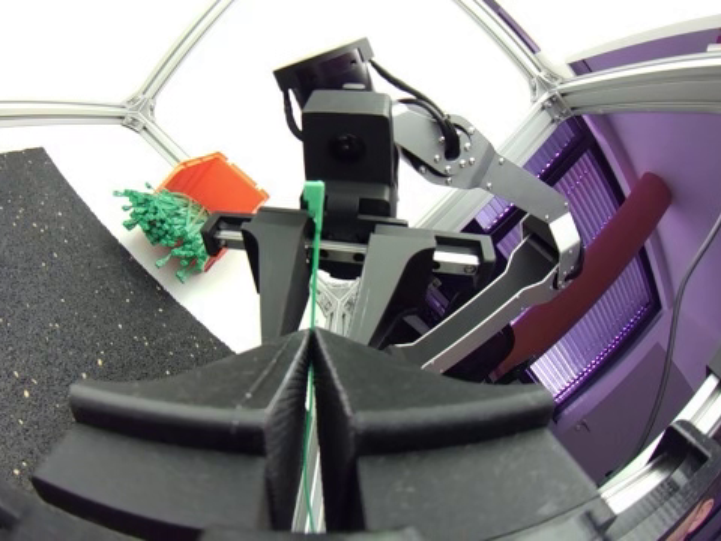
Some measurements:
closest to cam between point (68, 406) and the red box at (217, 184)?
point (68, 406)
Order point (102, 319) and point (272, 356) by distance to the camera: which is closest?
point (272, 356)
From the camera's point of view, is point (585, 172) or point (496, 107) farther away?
point (585, 172)
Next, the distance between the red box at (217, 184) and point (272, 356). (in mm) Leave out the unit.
622
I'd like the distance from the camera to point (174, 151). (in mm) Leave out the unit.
675
